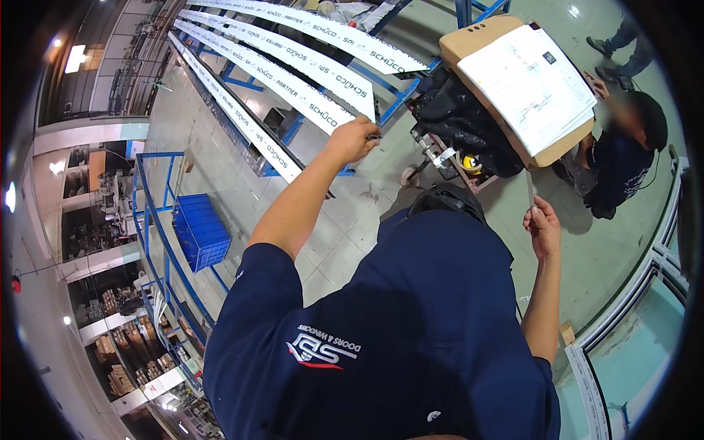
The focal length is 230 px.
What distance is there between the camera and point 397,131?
1298 mm

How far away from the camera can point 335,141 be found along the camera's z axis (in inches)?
17.80

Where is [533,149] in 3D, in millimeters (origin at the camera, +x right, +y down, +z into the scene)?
(441, -183, 389)

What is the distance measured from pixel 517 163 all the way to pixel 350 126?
0.473 m

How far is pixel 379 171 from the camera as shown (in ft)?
4.674

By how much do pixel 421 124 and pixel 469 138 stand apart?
0.487ft

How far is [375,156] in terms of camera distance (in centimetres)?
140.5

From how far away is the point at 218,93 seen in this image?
29.90 inches

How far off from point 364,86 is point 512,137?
0.417 m

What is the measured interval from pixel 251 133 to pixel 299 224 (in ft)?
1.667

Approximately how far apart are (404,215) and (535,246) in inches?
13.97

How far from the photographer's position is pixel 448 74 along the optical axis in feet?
1.712

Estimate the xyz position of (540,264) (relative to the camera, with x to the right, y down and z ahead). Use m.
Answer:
(0.433, 0.092, 0.373)

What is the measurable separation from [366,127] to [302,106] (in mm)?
266

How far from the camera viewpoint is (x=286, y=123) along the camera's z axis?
685 mm

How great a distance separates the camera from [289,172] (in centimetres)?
66.3

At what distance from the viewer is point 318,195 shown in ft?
1.399

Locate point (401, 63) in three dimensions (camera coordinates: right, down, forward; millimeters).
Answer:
(128, -408, 454)
